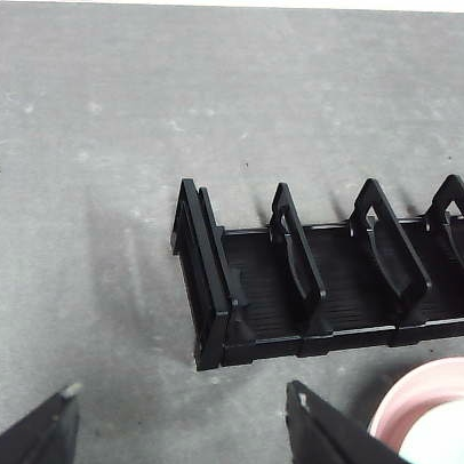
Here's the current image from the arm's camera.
| sideways offset of the black rack at <285, 288> from fingertips | right 8cm |
| left/right shift for the pink plate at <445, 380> | right 19cm |
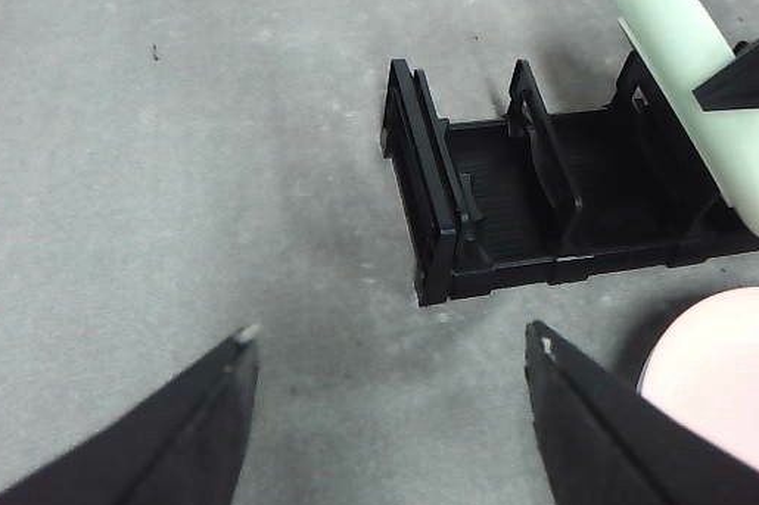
| sideways offset of the pink plate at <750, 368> from fingertips | right 20cm |
| left/right shift for the black rack at <534, 195> | right 9cm |
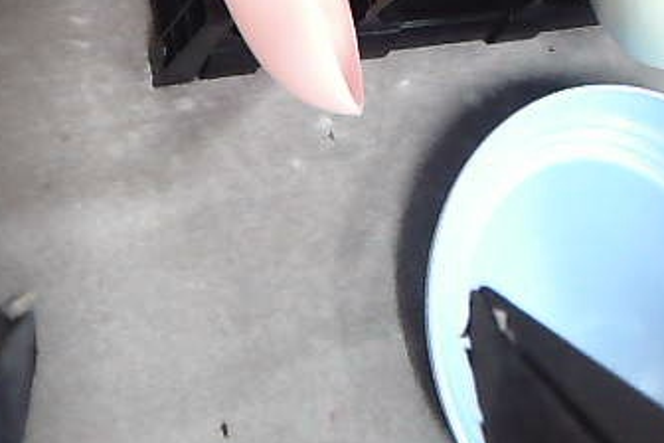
| sideways offset of the blue plate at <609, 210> from fingertips | right 16cm |
